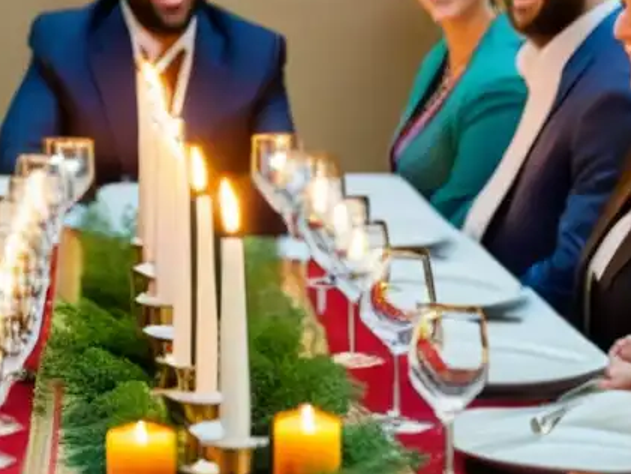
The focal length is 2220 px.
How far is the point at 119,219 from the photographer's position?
3.81 metres

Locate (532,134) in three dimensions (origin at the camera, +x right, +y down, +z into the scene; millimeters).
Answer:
(404, -191, 4129)

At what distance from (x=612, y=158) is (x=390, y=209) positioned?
0.45 metres

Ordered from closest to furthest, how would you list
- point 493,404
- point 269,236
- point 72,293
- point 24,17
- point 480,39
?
point 493,404, point 72,293, point 269,236, point 480,39, point 24,17

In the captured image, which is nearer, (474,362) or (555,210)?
(474,362)

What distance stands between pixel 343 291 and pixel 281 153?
1.99 feet

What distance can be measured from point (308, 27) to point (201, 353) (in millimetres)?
3925

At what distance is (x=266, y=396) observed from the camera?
2329mm

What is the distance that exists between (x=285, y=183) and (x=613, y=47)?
912mm

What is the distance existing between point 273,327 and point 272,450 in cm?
42

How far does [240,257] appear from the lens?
1.78 meters

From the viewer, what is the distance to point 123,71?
16.9ft

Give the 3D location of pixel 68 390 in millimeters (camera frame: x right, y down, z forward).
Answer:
(-280, 174, 2519)

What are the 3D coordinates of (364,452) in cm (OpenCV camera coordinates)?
(5, 20, 212)

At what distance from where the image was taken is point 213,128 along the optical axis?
5151 millimetres

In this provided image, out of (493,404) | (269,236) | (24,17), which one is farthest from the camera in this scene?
(24,17)

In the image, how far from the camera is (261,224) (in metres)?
4.38

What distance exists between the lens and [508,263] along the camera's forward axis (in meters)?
4.09

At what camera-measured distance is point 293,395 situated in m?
2.33

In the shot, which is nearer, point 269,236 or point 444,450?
point 444,450

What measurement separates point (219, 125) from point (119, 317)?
239cm

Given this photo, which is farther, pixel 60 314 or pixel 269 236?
pixel 269 236

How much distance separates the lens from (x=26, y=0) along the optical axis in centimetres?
571
